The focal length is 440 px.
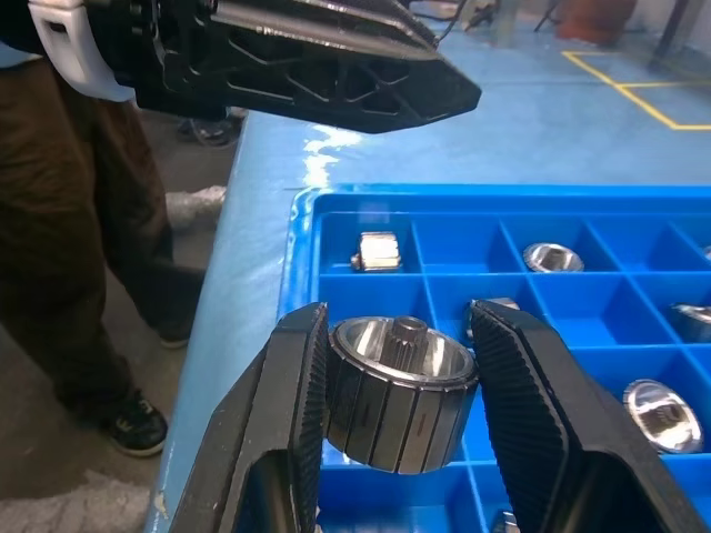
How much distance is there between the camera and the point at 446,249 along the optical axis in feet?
0.892

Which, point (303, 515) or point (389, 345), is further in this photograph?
point (389, 345)

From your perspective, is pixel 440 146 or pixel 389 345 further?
pixel 440 146

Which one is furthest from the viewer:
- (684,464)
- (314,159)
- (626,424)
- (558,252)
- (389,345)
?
(314,159)

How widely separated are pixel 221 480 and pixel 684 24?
1.096 m

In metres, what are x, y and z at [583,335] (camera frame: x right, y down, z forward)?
(0.129, 0.038, 0.240)

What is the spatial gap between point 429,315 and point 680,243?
16.9 centimetres

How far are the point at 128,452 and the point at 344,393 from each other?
94.2 centimetres

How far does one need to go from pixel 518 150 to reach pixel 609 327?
10.31 inches

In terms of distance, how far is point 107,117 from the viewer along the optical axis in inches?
27.68

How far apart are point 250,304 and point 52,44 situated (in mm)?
166

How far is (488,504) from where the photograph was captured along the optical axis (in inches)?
6.58

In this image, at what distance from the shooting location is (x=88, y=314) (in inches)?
29.00

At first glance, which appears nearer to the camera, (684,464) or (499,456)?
(499,456)

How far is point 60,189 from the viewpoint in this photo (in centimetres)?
57.8

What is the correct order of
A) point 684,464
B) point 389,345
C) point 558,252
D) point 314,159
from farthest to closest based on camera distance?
point 314,159
point 558,252
point 684,464
point 389,345

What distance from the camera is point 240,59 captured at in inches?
4.21

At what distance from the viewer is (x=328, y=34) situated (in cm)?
10.6

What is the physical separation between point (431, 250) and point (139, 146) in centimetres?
71.3

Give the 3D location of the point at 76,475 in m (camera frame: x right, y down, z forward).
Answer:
(-0.515, 0.396, 0.824)

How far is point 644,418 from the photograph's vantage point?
0.618 feet

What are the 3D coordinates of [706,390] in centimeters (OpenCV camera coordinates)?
(15.5, 5.4, 18.8)

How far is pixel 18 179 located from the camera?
1.745 ft
